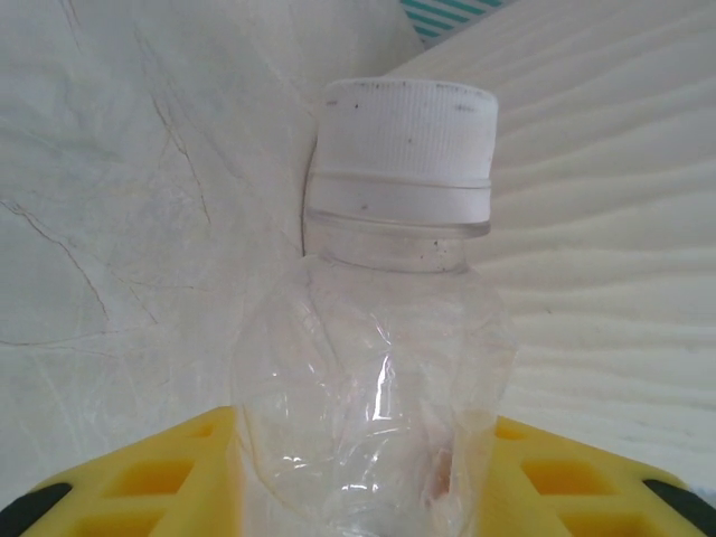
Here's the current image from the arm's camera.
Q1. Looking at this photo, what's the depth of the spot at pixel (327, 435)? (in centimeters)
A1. 7.6

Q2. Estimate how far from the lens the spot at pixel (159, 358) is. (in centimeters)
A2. 16.1

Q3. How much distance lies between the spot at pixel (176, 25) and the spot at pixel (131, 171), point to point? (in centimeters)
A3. 6.7

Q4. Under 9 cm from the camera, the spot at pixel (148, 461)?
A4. yes

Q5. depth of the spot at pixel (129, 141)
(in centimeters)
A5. 15.9

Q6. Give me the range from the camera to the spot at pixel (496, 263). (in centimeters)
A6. 15.0

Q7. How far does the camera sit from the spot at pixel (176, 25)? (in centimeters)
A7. 17.7

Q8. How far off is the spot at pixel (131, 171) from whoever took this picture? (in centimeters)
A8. 15.8

